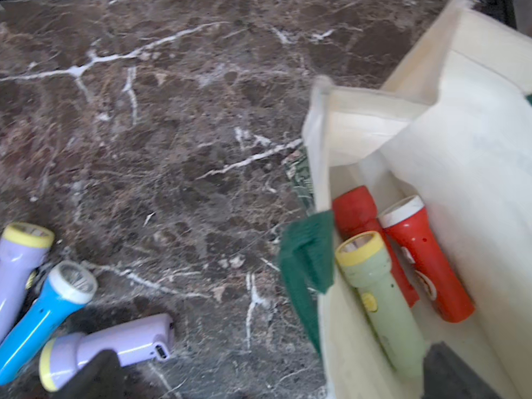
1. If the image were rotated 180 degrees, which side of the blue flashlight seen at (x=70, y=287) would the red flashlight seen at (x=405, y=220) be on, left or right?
Left.
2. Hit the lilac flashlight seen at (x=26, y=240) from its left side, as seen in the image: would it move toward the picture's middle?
Yes.
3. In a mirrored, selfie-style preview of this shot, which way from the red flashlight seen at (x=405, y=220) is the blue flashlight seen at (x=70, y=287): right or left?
Right.
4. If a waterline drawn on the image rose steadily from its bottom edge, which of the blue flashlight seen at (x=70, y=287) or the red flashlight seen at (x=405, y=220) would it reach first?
The blue flashlight.
